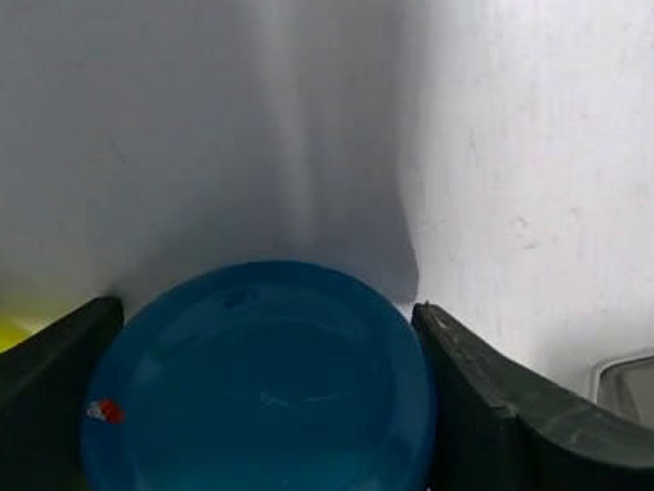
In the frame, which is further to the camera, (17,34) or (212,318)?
(212,318)

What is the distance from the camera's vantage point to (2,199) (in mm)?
122

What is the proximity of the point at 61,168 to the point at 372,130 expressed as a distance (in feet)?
0.19

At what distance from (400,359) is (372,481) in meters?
0.02

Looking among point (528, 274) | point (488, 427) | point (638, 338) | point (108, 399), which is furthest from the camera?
point (638, 338)

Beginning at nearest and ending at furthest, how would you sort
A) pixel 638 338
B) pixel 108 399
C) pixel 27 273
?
pixel 108 399 → pixel 27 273 → pixel 638 338

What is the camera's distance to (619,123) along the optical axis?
12.9cm

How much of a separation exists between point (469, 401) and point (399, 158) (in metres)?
0.05

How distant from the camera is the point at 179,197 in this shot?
127 millimetres

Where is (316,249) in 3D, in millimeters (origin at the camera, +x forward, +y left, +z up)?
(142, 2, -1)

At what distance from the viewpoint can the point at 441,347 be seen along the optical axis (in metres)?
0.12

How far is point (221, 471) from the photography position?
0.11 metres

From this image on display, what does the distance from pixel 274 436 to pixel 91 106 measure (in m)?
0.06

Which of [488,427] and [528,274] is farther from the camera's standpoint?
[528,274]

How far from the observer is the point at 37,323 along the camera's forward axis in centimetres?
14.8

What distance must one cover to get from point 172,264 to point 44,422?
0.153ft

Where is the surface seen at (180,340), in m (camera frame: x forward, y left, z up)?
(0.120, 0.027, -0.017)

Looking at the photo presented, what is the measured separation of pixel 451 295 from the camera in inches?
6.27

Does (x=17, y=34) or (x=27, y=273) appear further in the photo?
(x=27, y=273)

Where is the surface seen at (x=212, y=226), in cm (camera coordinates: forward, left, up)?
(13.4, 2.3, 0.4)

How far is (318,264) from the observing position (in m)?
0.14

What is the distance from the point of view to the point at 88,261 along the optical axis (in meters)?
0.14

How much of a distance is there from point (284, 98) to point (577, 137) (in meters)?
0.06
